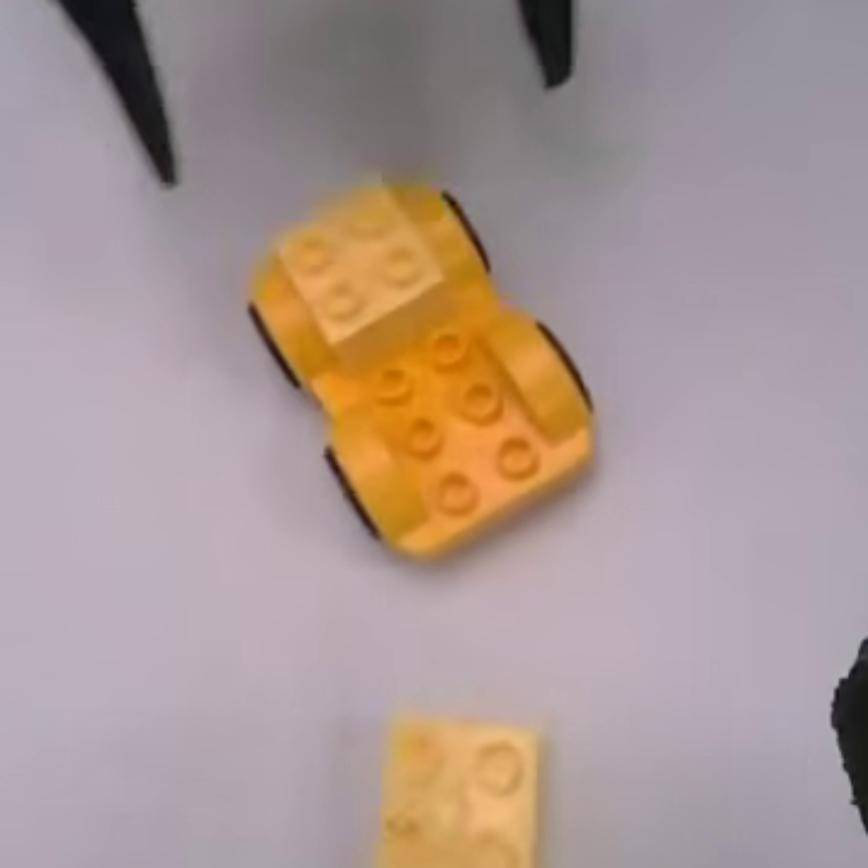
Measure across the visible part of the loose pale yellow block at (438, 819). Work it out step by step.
Actual span: about 3.3 cm
Endpoints: (381, 818), (542, 823)
Apparent span = sqrt((542 - 381)^2 + (823 - 818)^2) = 161 px
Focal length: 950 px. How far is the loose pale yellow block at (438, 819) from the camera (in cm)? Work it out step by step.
Depth = focal length * actual span / apparent span = 950 * 3.3 / 161 = 19.5 cm
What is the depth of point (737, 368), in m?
0.23
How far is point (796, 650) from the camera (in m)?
0.20
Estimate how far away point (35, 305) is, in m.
0.30
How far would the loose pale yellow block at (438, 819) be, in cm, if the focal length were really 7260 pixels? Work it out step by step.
Depth = focal length * actual span / apparent span = 7260 * 3.3 / 161 = 148.8 cm
